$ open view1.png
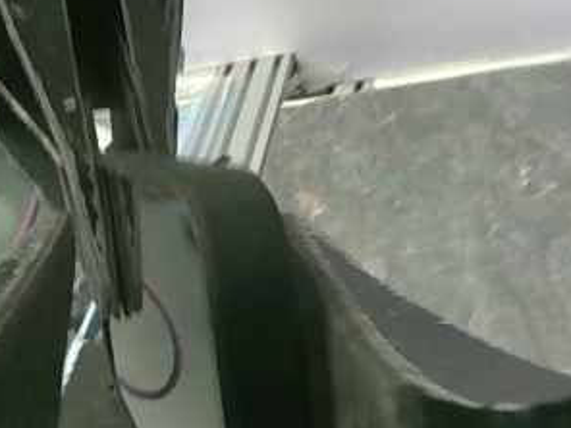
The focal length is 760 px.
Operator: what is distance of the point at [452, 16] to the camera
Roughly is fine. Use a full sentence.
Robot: The z-distance from the camera to the point at [452, 16] is 74 centimeters.
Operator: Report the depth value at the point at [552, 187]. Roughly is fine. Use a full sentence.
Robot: Along the camera's viewing axis, the point at [552, 187] is 59 centimeters out.
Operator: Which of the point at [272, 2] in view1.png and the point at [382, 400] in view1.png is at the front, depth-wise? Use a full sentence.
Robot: Checking the point at [272, 2] in view1.png against the point at [382, 400] in view1.png, the one with less depth is the point at [382, 400] in view1.png.
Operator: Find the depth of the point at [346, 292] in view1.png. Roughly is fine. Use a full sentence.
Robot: Relative to the camera, the point at [346, 292] in view1.png sits at a depth of 11 centimeters.
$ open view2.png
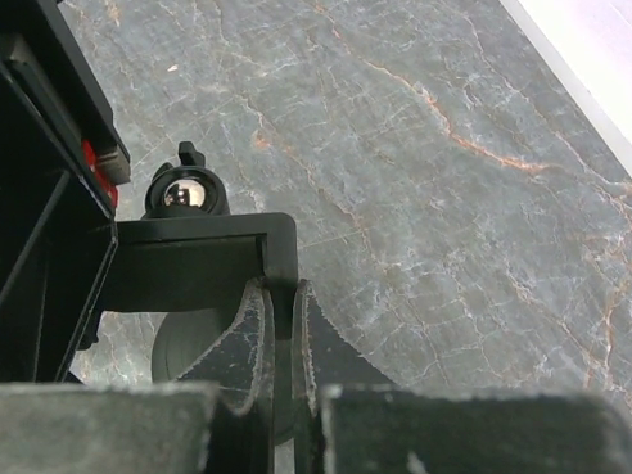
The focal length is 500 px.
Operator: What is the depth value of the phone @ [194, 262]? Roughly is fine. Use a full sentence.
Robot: Relative to the camera, the phone @ [194, 262] sits at a depth of 14 centimeters.
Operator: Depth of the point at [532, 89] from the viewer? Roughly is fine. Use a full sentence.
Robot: The point at [532, 89] has a depth from the camera of 43 centimeters.
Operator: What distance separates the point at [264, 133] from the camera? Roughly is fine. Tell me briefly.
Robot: The point at [264, 133] sits 41 centimeters from the camera.
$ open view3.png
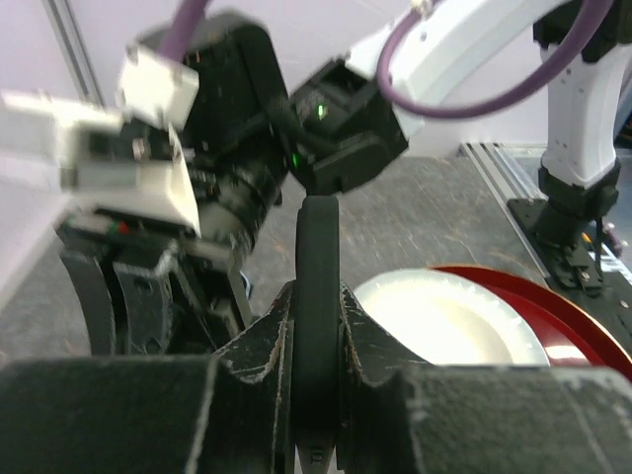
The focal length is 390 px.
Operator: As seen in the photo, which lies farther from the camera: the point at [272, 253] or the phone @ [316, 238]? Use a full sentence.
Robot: Measured from the camera, the farther of the point at [272, 253] and the phone @ [316, 238] is the point at [272, 253].
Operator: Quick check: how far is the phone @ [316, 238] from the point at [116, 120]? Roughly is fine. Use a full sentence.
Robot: Measured in 3D, the distance from the phone @ [316, 238] to the point at [116, 120] is 8 centimeters.
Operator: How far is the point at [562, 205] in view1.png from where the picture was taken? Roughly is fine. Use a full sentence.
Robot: The point at [562, 205] in view1.png sits 57 centimeters from the camera.
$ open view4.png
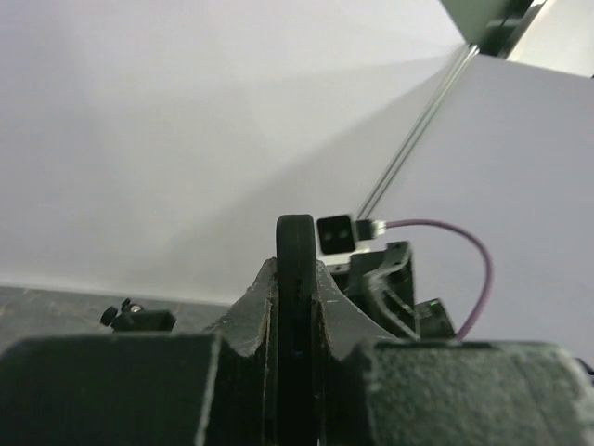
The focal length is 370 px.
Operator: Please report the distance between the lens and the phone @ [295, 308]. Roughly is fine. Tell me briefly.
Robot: The camera is separated from the phone @ [295, 308] by 11 centimeters.
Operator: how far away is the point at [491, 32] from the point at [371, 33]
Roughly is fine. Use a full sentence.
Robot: The segment joining the point at [371, 33] and the point at [491, 32] has a length of 74 centimeters.
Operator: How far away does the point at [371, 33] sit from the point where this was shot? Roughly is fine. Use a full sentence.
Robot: The distance from the camera to the point at [371, 33] is 83 centimeters.
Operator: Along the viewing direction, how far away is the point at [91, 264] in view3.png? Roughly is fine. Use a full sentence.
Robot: The point at [91, 264] in view3.png has a depth from the camera of 16 centimeters.
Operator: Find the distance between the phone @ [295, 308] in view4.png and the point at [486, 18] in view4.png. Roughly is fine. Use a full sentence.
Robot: The distance of the phone @ [295, 308] in view4.png from the point at [486, 18] in view4.png is about 152 centimeters.
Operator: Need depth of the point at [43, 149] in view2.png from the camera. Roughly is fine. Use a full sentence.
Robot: The distance between the lens and the point at [43, 149] in view2.png is 10 centimeters.
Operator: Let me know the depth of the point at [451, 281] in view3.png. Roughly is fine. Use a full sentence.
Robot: The point at [451, 281] in view3.png appears at a camera distance of 44 centimeters.
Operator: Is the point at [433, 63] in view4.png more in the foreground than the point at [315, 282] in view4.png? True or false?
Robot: False.
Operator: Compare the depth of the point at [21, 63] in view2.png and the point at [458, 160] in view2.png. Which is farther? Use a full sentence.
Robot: From the camera's viewpoint, the farther of the point at [21, 63] in view2.png and the point at [458, 160] in view2.png is the point at [458, 160] in view2.png.
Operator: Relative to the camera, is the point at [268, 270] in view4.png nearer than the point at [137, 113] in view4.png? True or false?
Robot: True.
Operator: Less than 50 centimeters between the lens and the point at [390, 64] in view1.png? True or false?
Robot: False.
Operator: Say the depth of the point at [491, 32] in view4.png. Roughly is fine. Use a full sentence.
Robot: In camera coordinates, the point at [491, 32] in view4.png has a depth of 129 centimeters.
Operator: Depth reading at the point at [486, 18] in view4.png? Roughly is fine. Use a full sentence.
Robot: The range from the camera to the point at [486, 18] in view4.png is 126 centimeters.
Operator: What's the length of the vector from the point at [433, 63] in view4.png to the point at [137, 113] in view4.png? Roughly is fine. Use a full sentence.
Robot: From the point at [433, 63] in view4.png to the point at [137, 113] in view4.png it is 77 centimeters.
